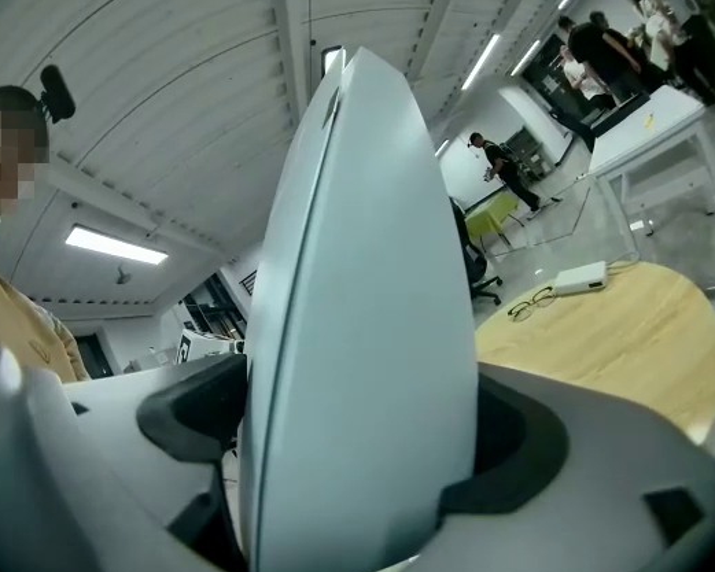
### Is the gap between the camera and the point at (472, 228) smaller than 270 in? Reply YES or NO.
YES

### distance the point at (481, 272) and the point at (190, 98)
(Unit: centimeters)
296.5 cm

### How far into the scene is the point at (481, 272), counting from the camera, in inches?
72.7 in

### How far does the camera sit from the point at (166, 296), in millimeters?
2829 mm

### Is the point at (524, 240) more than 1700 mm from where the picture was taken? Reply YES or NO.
YES

